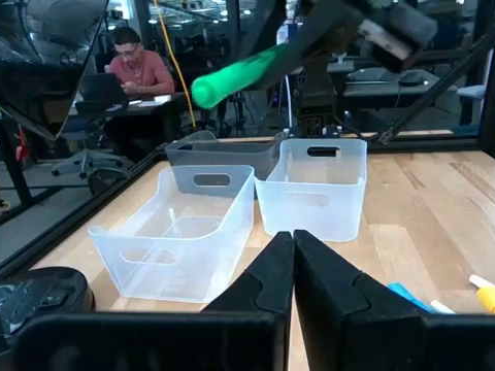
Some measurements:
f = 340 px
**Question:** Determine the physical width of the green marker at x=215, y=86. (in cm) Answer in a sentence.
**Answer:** The width across the green marker at x=215, y=86 works out to 1.7cm.

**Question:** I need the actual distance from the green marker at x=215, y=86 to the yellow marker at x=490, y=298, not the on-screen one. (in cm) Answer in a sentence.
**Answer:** Taking depth into account, the green marker at x=215, y=86 and the yellow marker at x=490, y=298 are 29.3cm apart.

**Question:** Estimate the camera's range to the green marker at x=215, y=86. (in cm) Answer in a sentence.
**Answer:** Looking through the camera, the green marker at x=215, y=86 is about 20.2cm away.

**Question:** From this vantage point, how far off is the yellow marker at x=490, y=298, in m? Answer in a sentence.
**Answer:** The distance between the lens and the yellow marker at x=490, y=298 is 0.291m.

